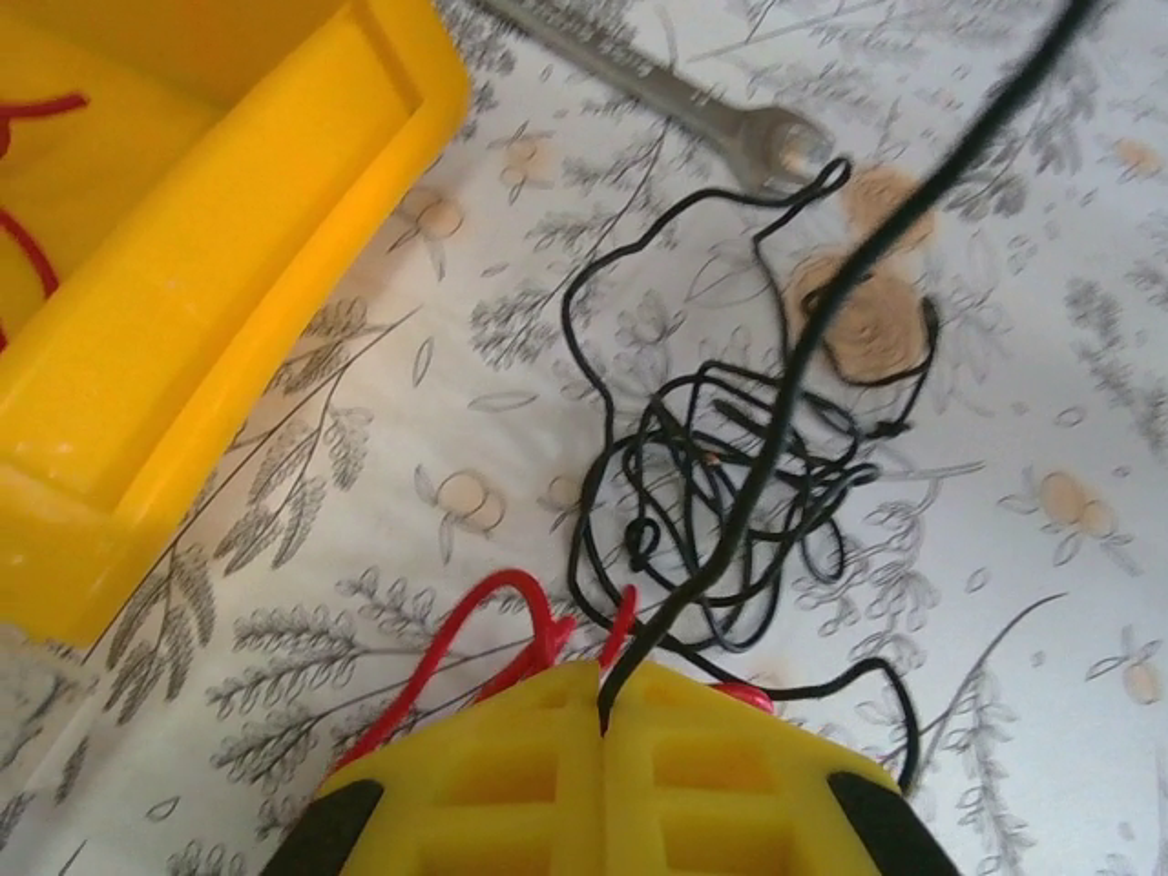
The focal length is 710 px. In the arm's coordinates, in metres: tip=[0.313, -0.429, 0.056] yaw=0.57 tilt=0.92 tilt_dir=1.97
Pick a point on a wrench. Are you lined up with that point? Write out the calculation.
Wrench: at (676, 92)
Spot straight below the gripper: (560, 721)
Gap right in the image: about 0.029 m
Gap up in the image: about 0.156 m
Image right, in the arm's axes = (cos(yaw), sin(yaw)) = (cos(0.57), sin(0.57)) = (0.842, 0.540)
Image up, in the arm's axes = (-sin(yaw), cos(yaw)) = (-0.540, 0.842)
Move = gap right * image right + gap up * image up = 0.029 * (0.842, 0.540) + 0.156 * (-0.540, 0.842) = (-0.060, 0.147) m
New position = tip + move = (0.313, -0.429) + (-0.060, 0.147) = (0.253, -0.282) m
Length of the move = sqrt((-0.060)^2 + 0.147^2) = 0.159 m
Lined up (within 0.02 m)? 0.159 >= 0.02, so no
